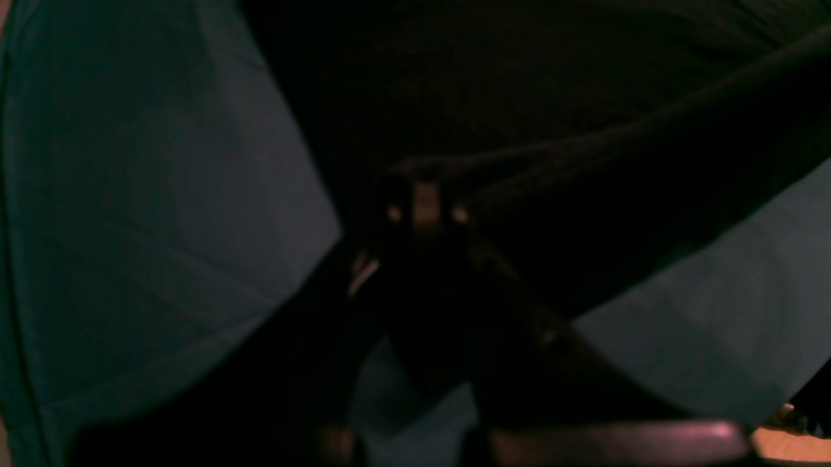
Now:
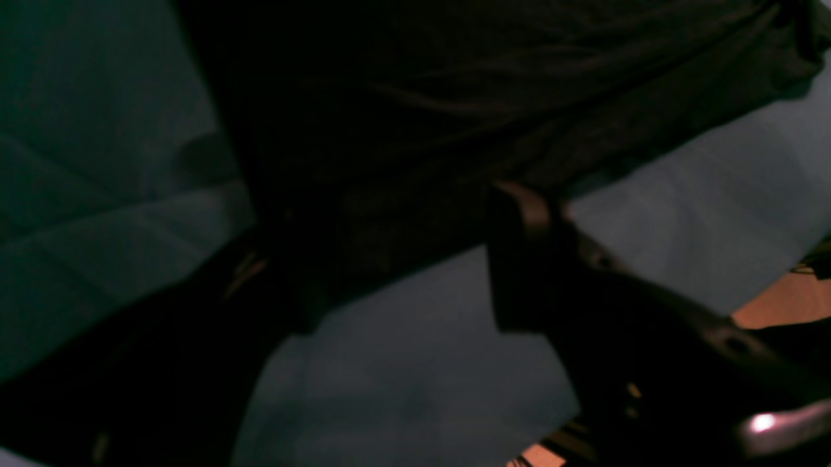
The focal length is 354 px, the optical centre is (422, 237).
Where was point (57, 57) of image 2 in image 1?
[232, 191]
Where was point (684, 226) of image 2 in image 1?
[782, 289]
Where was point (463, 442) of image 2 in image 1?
out of view
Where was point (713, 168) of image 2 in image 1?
[809, 225]
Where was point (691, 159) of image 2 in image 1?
[782, 217]
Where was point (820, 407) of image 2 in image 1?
on the gripper
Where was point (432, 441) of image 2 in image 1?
out of view
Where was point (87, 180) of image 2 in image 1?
[259, 286]
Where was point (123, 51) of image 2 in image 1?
[277, 181]
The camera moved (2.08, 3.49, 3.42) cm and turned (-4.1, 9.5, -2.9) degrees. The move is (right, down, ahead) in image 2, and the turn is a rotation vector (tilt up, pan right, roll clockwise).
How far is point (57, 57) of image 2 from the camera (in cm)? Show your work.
Match in image 1: (232, 191)
Lens distortion: too large to triangulate
Depth ≈ 16.5 cm
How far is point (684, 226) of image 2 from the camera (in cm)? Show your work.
Match in image 1: (782, 289)
Lens distortion: small
Corrected for the turn = (782, 289) rotated by (4.1, -9.5, 2.9) degrees = (675, 272)
Disparity in y = 272 − 226 = 46 px
Pixels from centre = 272 − 237 = 35 px
Depth = (focal length × move down − pixels from centre × move ahead) / disparity = (354 × 3.49 − 35 × 3.42) / 46 = (1235.46 − 119.7) / 46 = 1115.76 / 46 = 24.3 cm
